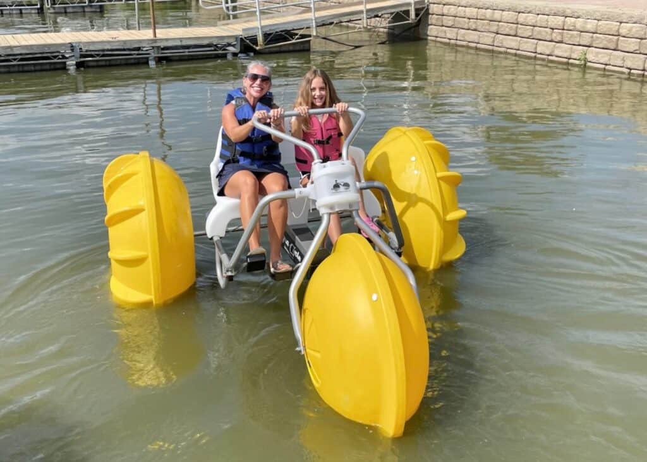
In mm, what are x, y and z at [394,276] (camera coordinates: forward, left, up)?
(3133, -319, -204)

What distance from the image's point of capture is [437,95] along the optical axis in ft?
38.1

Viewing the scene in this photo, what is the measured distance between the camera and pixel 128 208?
436cm

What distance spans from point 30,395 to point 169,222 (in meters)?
1.30

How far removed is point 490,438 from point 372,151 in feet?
8.68

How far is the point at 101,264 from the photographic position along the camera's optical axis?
209 inches

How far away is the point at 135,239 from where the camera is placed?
4344mm

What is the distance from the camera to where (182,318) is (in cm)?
443

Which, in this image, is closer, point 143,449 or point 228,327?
point 143,449

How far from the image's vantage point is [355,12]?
17.6 meters

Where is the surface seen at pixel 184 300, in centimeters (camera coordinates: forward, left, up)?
(467, 93, -46)

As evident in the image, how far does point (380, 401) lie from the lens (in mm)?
3035

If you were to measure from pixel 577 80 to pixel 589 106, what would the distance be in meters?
2.38

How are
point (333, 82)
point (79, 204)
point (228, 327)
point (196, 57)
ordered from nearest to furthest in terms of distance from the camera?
point (228, 327)
point (79, 204)
point (333, 82)
point (196, 57)

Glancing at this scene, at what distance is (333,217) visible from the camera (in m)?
4.41

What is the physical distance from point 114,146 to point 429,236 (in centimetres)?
523

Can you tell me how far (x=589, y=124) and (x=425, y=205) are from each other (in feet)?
18.4

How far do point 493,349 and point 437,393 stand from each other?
62 centimetres

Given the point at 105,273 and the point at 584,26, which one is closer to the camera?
the point at 105,273

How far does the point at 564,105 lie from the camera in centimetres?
1059

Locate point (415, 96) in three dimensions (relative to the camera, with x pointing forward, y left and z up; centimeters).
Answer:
(1161, -153, 224)

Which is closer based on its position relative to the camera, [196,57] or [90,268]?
[90,268]

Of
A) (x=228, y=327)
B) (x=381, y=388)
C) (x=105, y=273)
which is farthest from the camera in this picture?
(x=105, y=273)
